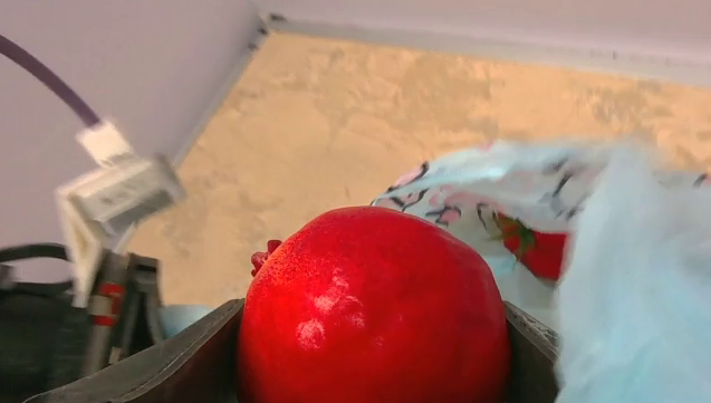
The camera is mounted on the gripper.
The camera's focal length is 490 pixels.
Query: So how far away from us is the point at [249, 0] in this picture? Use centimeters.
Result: 75.5 centimeters
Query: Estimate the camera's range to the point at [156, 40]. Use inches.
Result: 26.5 inches
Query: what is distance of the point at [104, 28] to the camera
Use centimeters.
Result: 62.3 centimeters
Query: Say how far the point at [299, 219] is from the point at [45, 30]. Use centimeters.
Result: 36.9 centimeters
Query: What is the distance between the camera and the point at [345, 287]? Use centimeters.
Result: 10.1 centimeters
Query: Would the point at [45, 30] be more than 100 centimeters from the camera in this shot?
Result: No
